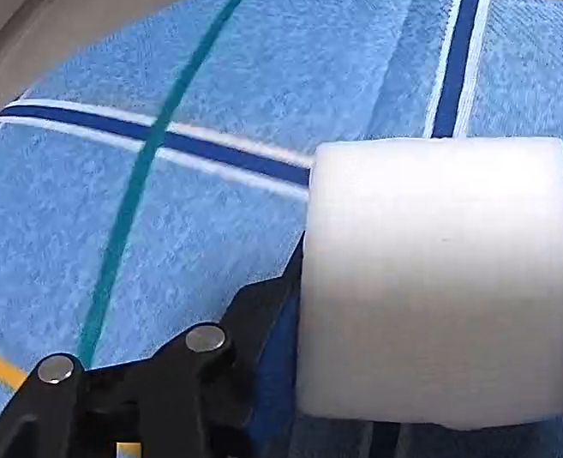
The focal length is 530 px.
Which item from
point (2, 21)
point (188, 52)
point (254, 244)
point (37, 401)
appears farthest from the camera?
point (2, 21)

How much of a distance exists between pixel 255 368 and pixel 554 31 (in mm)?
124

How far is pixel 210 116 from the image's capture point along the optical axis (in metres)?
0.148

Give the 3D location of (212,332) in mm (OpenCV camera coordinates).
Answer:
(-12, 18, 90)

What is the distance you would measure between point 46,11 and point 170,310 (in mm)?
1425

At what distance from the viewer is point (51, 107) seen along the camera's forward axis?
0.166 metres

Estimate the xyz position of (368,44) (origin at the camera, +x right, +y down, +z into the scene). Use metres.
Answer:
(0.025, -0.054, 0.146)

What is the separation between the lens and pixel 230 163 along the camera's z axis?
0.463 ft

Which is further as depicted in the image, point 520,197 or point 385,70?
point 385,70

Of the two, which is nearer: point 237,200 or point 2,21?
point 237,200

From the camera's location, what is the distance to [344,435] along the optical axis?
112mm

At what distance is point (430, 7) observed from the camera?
0.479ft

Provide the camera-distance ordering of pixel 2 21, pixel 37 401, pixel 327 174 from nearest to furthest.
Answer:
pixel 37 401 → pixel 327 174 → pixel 2 21

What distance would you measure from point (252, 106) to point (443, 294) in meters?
0.082

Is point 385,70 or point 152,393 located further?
point 385,70

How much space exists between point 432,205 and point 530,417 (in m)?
0.044

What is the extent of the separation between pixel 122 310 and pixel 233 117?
61 mm

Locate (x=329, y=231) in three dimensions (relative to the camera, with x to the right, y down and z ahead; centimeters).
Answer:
(0.9, 0.0, 9.9)

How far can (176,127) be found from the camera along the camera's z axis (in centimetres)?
14.9

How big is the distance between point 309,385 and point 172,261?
2.16 inches

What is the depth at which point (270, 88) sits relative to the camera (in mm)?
148

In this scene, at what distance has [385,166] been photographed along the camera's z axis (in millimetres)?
101

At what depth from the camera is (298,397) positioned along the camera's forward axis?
0.097 metres
